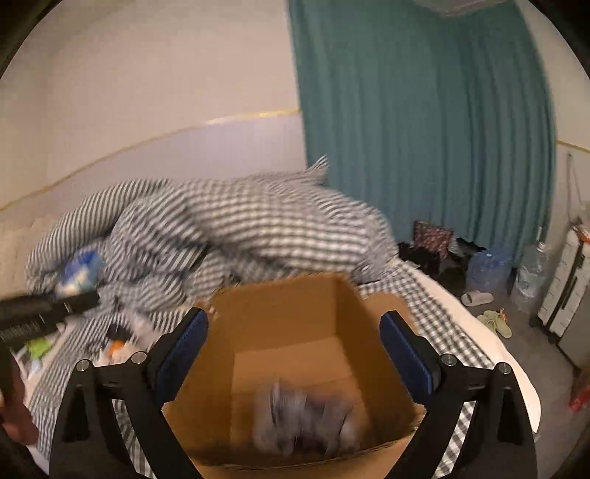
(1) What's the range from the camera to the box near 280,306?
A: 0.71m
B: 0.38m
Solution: B: 0.38m
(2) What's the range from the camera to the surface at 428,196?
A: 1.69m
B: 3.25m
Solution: A: 1.69m
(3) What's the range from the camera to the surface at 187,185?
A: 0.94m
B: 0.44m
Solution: B: 0.44m
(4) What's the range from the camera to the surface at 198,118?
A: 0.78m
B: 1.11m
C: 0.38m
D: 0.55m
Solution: B: 1.11m
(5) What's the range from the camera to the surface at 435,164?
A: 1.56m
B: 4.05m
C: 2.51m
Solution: A: 1.56m
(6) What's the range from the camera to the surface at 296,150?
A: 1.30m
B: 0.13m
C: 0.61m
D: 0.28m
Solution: A: 1.30m
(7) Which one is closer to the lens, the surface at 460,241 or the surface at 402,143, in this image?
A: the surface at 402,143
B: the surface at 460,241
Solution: A: the surface at 402,143
